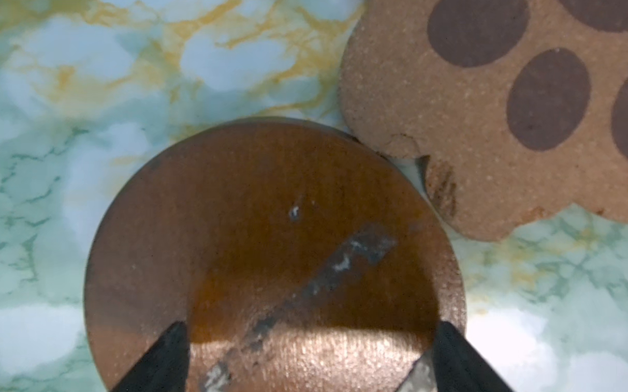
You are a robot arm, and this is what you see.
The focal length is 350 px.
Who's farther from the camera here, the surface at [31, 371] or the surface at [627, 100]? Farther: the surface at [31, 371]
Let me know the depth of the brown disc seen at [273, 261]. Close to 0.098 metres.
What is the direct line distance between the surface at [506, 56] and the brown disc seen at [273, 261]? I get 0.079 metres.
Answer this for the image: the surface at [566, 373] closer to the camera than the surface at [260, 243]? No.
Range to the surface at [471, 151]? Its depth is about 0.096 metres.
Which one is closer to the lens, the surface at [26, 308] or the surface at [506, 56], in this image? It looks like the surface at [506, 56] is nearer.
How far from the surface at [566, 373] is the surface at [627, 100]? I'd say 0.083 metres.
